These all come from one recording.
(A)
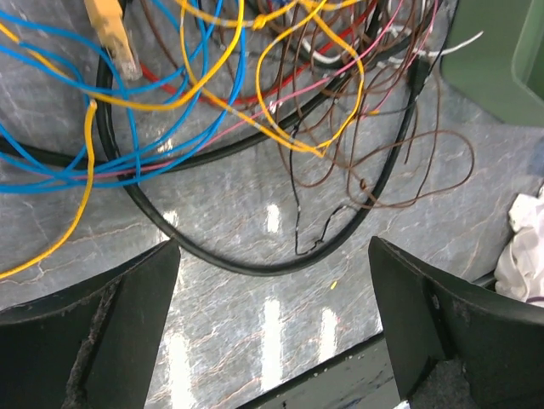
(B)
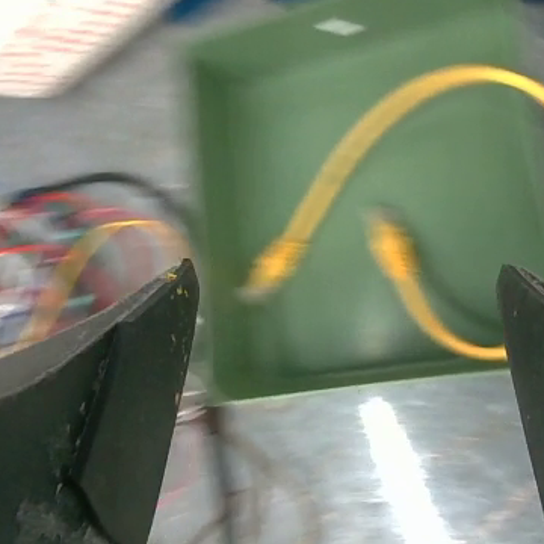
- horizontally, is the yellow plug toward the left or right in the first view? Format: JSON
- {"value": "left"}
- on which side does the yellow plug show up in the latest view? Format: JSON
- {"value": "right"}
